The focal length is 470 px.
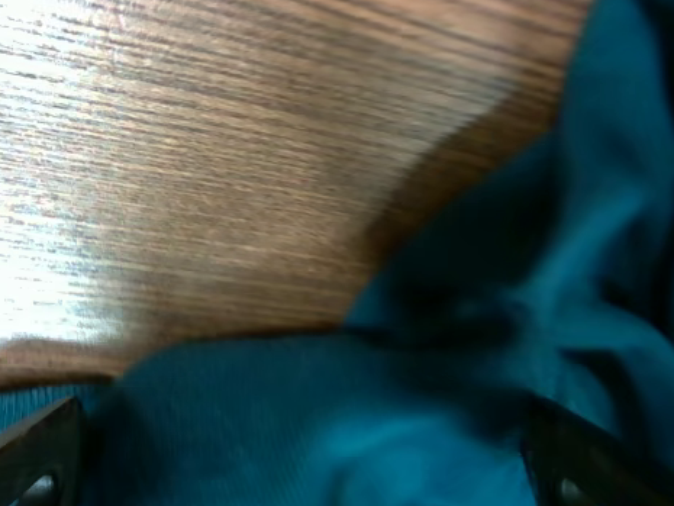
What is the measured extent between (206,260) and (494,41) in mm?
81

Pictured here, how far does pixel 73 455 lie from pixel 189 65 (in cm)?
8.0

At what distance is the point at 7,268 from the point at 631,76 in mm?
146

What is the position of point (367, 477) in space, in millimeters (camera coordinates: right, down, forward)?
(7, 50, 104)

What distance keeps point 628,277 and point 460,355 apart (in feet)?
0.148

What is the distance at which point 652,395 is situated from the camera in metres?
0.111

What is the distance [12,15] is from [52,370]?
7.9 cm

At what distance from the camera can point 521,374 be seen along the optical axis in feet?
0.335

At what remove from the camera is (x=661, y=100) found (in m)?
0.109

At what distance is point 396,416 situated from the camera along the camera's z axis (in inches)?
3.98

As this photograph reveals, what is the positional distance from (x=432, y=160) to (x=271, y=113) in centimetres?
3.9

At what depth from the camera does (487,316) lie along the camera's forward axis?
11.0 cm

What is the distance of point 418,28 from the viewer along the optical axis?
3.94 inches

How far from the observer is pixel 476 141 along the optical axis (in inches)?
4.42

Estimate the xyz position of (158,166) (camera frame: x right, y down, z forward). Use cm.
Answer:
(-3.8, -1.9, 9.9)

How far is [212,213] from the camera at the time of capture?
106 millimetres

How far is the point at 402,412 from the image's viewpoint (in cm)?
10.1

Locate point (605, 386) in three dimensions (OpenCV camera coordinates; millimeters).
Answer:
(62, 31, 111)
